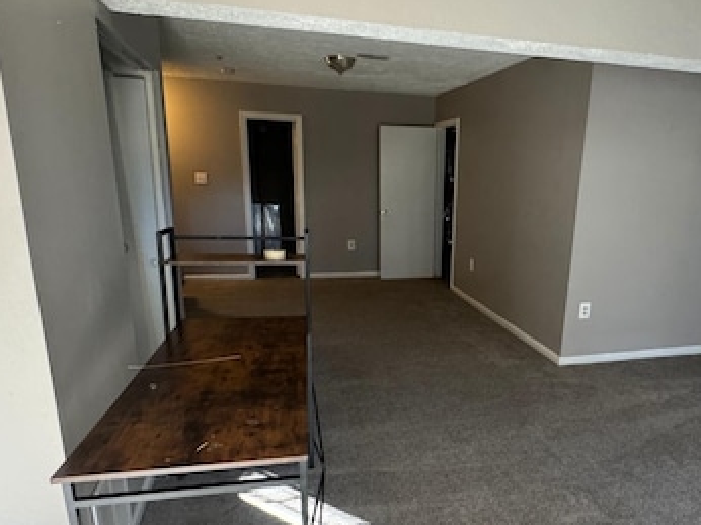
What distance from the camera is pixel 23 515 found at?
1509 millimetres

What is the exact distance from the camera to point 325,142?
6474 mm

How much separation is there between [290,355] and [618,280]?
2671 mm

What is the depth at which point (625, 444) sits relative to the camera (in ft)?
7.83

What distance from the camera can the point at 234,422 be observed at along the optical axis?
1457 millimetres

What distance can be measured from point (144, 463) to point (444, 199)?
5.65 m

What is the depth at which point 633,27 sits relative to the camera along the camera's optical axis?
2.11 meters

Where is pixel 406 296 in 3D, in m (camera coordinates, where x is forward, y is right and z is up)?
(5.65, 0.69, -0.42)

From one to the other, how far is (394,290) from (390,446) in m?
3.50

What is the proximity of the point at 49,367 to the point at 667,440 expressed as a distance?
2778 mm

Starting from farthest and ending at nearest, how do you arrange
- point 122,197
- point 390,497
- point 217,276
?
point 217,276 → point 122,197 → point 390,497

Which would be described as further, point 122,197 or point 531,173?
point 531,173

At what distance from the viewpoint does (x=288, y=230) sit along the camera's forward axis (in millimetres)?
7196

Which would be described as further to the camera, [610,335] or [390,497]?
[610,335]

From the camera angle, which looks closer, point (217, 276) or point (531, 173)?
point (531, 173)

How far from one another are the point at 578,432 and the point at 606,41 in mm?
1964

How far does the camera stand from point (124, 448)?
4.41 feet

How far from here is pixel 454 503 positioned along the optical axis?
203cm

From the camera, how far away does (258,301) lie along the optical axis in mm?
5539

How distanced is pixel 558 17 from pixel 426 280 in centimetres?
454

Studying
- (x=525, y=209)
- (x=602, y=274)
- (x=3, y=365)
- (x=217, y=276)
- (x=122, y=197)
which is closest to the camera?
(x=3, y=365)

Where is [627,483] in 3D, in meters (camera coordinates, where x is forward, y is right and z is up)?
(2.07, 1.31, -1.04)

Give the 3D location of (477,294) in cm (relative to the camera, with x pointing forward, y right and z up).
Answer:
(509, 138, -36)
